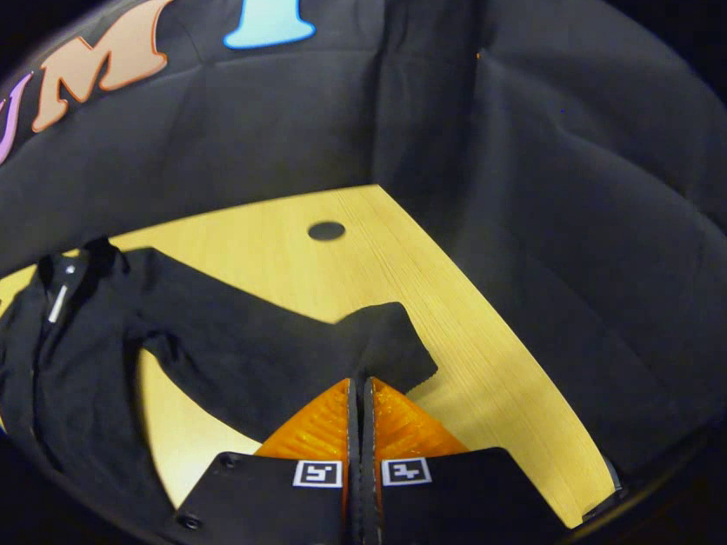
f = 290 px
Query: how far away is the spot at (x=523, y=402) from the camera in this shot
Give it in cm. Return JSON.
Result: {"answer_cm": 20.1}
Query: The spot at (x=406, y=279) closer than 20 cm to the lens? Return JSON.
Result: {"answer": false}
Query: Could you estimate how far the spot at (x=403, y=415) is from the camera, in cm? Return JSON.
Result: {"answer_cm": 9.7}
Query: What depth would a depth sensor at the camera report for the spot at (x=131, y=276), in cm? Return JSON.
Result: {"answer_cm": 29.3}
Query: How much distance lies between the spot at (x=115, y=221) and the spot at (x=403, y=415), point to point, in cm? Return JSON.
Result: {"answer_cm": 66.9}
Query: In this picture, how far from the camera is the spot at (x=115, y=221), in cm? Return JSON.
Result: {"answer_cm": 43.0}
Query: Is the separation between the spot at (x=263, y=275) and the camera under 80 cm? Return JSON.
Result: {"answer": true}
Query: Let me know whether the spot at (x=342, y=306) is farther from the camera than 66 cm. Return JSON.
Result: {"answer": false}
